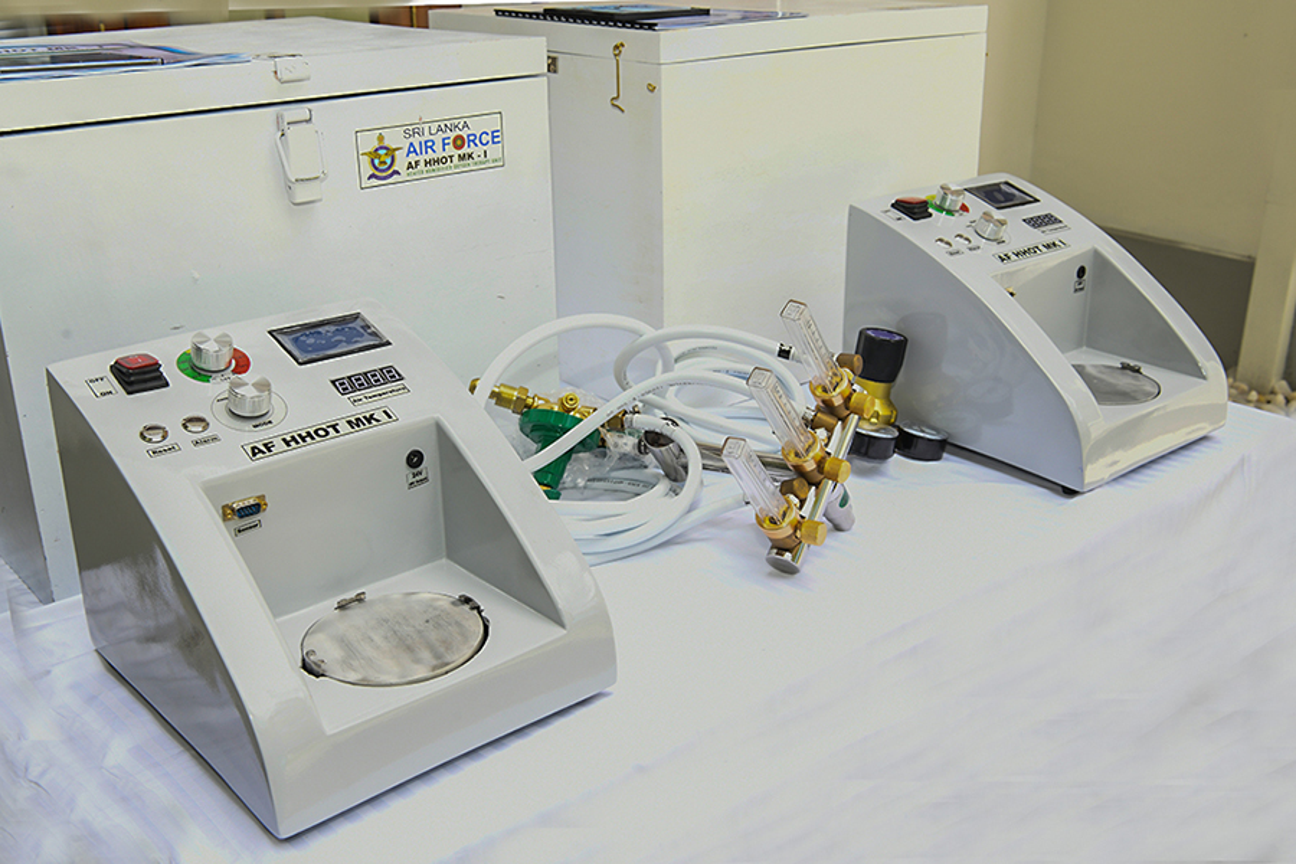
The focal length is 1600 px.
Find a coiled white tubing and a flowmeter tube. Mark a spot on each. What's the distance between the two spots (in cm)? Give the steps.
Coiled white tubing: at (681, 429), depth ≈ 117.7 cm
Flowmeter tube: at (811, 347), depth ≈ 113.9 cm
Difference across the image ≈ 10.8 cm
Depth difference = 117.7 − 113.9 = 3.8 cm
Total distance = √(difference across the image² + depth difference²) = √(10.8² + 3.8²) = 11.4 cm
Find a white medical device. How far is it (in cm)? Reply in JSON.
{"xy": [317, 556], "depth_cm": 98.7}
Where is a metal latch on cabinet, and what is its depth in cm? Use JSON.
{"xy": [301, 156], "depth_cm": 113.2}
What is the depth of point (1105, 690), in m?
1.10
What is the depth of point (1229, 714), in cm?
111.8
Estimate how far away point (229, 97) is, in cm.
109.9
